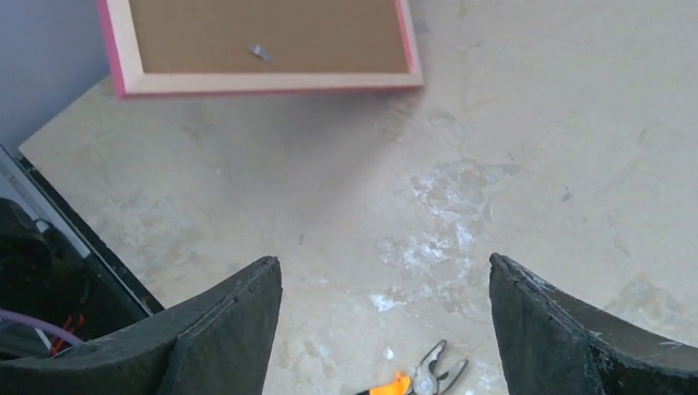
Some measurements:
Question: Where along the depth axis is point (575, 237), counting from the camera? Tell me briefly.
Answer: Point (575, 237) is at a depth of 16.9in.

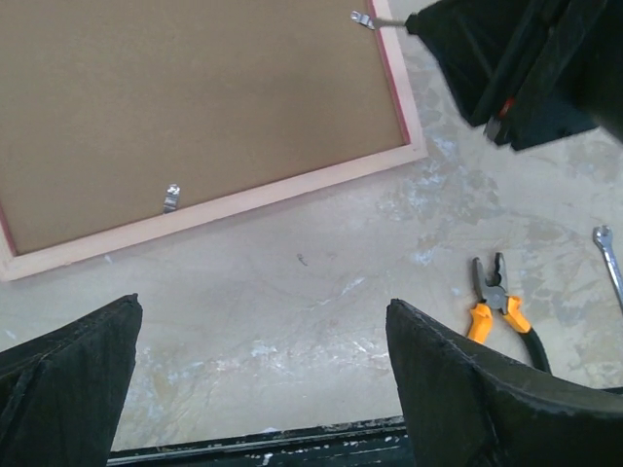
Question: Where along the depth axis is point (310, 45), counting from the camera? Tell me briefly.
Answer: Point (310, 45) is at a depth of 13.0in.

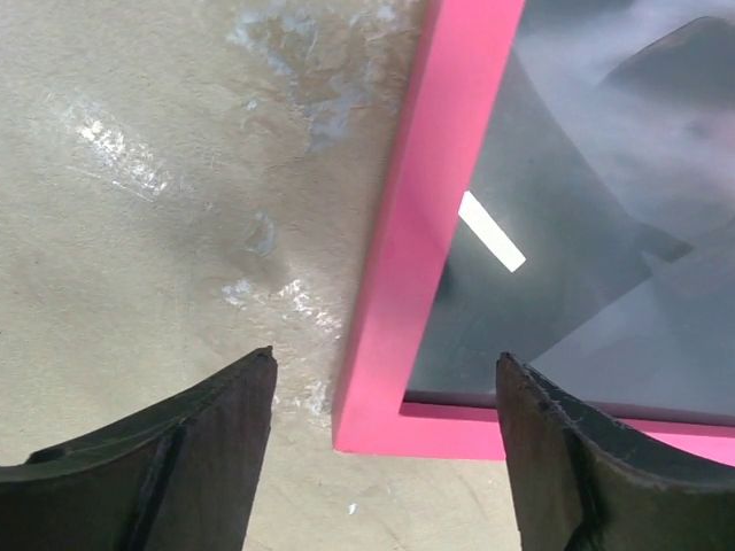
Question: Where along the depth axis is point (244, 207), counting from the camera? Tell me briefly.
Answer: Point (244, 207) is at a depth of 6.2in.

